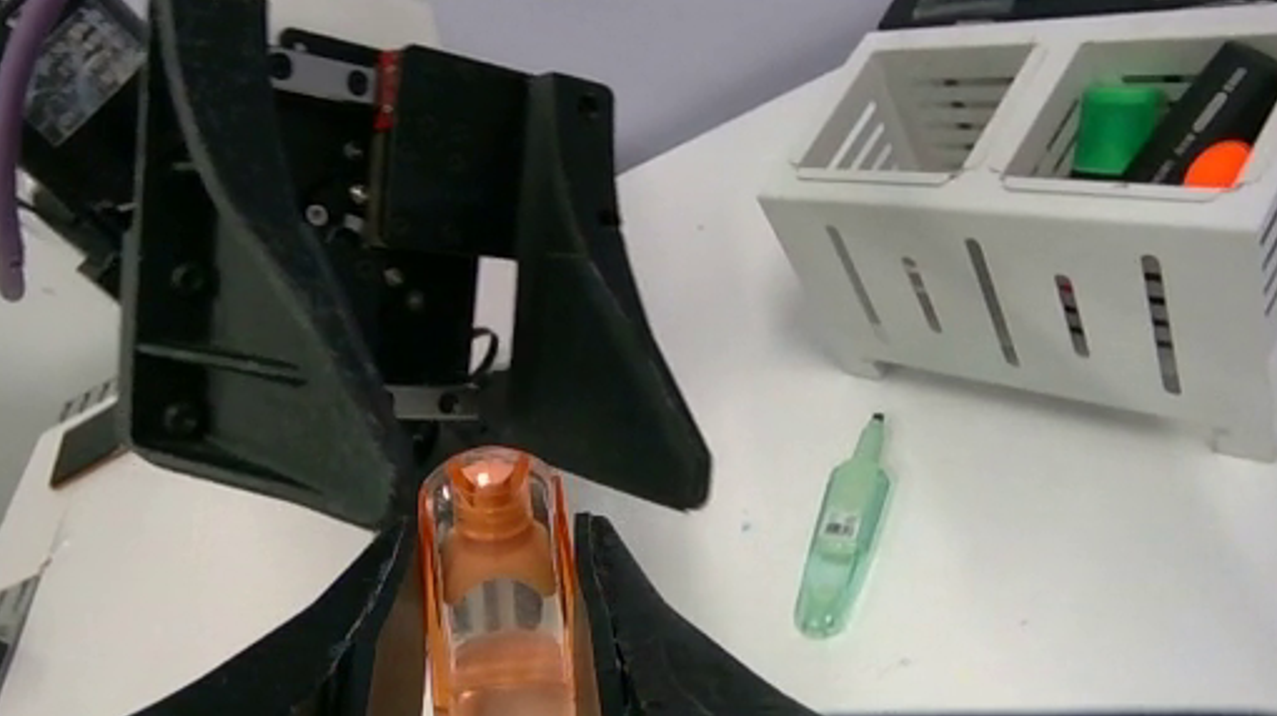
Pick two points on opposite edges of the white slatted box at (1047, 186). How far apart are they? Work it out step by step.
Actual size ≈ 15.0 cm
Edges: (1047, 23), (1047, 394)
Apparent size = 394 - 23 = 371 px
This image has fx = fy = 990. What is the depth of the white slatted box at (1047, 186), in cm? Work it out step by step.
Depth = focal length * actual size / apparent size = 990 * 15.0 / 371 = 40.0 cm
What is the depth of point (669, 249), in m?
0.65
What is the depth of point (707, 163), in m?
0.68
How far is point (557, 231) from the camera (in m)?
0.24
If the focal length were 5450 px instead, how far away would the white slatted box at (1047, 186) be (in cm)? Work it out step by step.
Depth = focal length * actual size / apparent size = 5450 * 15.0 / 371 = 220.4 cm
